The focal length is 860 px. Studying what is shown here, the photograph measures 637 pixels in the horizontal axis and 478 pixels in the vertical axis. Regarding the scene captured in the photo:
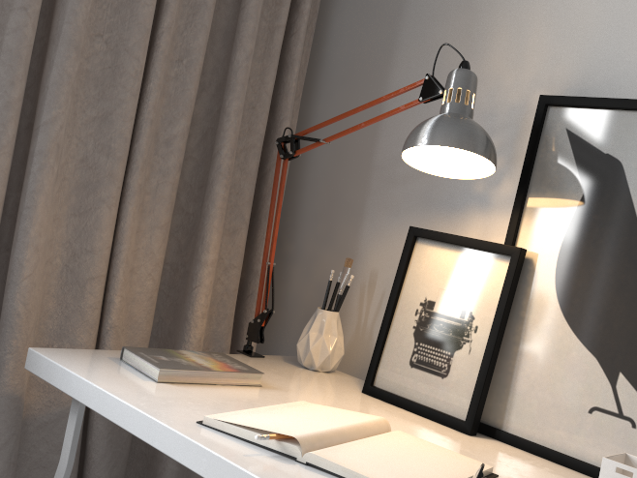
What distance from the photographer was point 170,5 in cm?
174

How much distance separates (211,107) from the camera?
75.2 inches

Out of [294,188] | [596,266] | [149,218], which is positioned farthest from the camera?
[294,188]

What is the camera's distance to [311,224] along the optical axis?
2.02 meters

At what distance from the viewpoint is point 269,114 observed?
200 cm

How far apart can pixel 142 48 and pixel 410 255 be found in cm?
67

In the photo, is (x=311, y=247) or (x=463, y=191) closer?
(x=463, y=191)

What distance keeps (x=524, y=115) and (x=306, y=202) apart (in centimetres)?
61

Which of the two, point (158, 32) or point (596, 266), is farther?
point (158, 32)

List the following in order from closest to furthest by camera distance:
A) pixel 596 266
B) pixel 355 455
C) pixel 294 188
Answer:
pixel 355 455
pixel 596 266
pixel 294 188

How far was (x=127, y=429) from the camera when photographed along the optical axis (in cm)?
125

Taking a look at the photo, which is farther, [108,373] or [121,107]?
[121,107]

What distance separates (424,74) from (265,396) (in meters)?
0.78

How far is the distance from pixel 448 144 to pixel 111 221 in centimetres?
71

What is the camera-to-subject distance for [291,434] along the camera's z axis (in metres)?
1.15

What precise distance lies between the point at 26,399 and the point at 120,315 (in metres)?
0.23

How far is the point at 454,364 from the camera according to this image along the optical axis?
153 centimetres

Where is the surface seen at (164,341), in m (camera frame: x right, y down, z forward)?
(-0.34, 0.22, 1.90)

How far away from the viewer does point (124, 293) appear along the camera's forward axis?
1.75 meters

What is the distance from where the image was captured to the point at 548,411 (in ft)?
4.69

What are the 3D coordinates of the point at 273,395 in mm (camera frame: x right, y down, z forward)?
(-77, 268, 1490)

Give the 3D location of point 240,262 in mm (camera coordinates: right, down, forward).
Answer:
(-175, 53, 1943)

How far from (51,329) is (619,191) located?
1081mm
